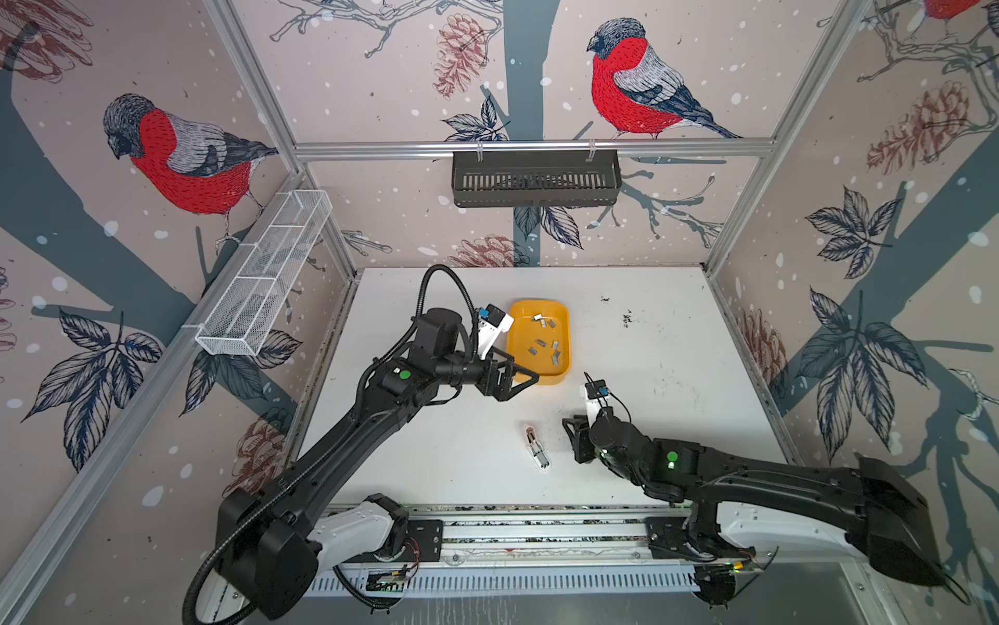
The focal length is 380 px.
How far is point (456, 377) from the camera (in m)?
0.629
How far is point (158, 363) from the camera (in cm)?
59.8
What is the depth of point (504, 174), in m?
0.960
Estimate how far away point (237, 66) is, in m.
0.781
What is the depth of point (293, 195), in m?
0.915
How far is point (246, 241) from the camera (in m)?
0.792
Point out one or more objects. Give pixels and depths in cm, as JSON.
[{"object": "white wire mesh shelf", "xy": [236, 324], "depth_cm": 71.0}]
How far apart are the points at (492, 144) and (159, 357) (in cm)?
79.2
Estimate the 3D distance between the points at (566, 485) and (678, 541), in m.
0.234
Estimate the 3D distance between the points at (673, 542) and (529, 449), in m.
0.326
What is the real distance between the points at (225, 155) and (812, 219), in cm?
124.1
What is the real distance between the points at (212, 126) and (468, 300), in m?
0.607
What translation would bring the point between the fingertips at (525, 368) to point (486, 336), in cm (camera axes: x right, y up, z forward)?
-7.0, 6.6, -6.2
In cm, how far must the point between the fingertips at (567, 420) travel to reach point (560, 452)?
11.6
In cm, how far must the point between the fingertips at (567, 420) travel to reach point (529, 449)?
12.6
